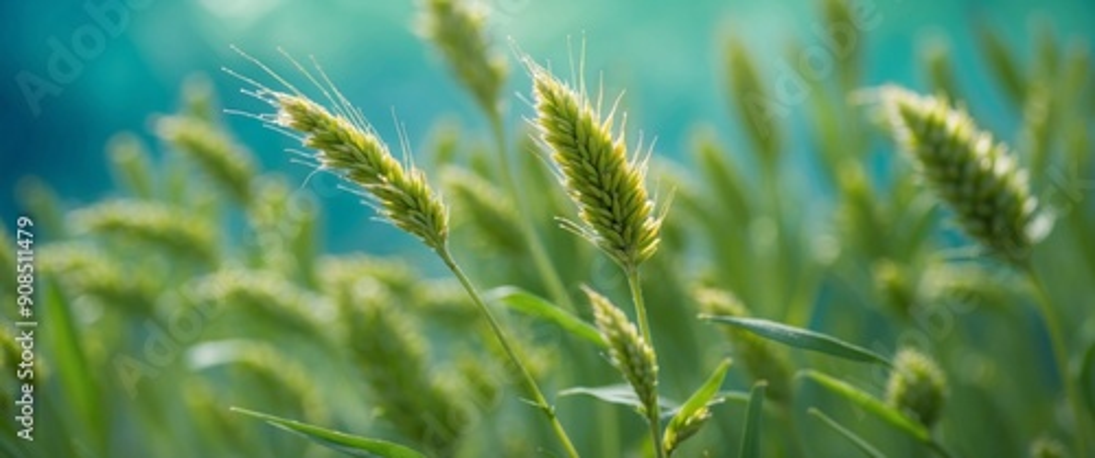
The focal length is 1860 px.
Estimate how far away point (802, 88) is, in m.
1.164
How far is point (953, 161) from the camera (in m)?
0.728
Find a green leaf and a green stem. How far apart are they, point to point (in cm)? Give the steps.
Green leaf: pixel (800, 338), depth ≈ 63.0 cm
Green stem: pixel (526, 220), depth ≈ 90.8 cm
Offset across the image ≈ 10.4 cm
Depth offset = 90.8 - 63.0 = 27.8 cm
Distance = √(offset across the image² + depth offset²) = √(10.4² + 27.8²) = 29.7 cm
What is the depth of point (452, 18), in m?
0.925
